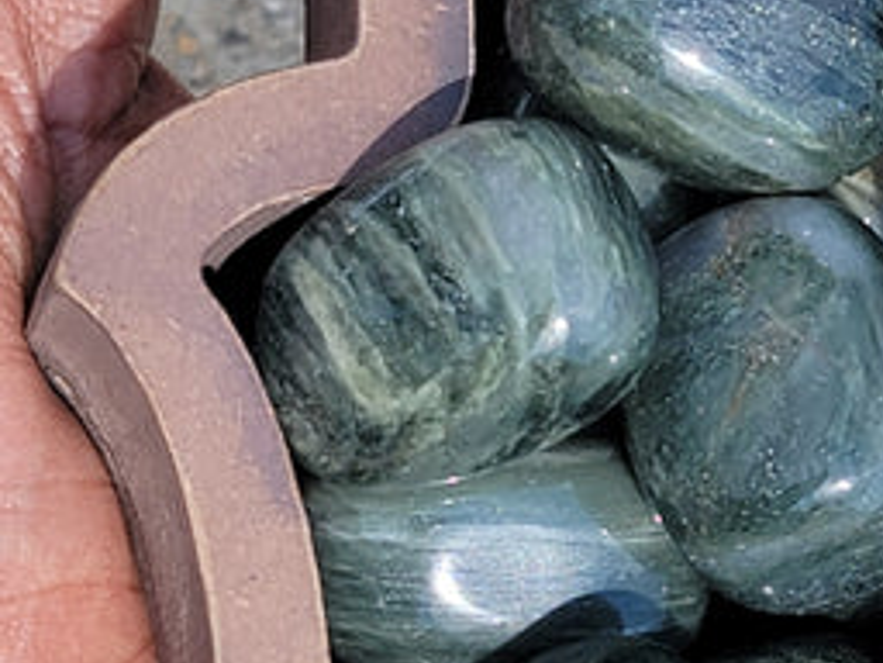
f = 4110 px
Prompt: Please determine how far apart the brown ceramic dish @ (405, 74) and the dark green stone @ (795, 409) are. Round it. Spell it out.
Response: Four centimetres

